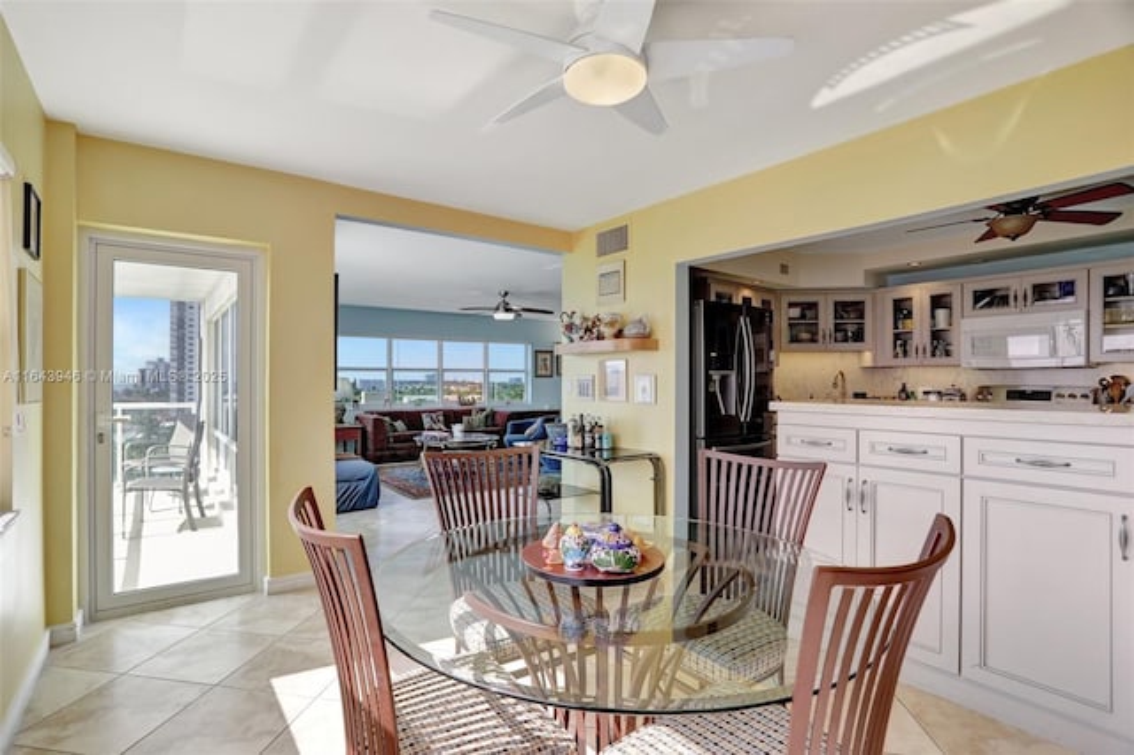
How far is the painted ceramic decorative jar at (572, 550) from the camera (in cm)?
176.5
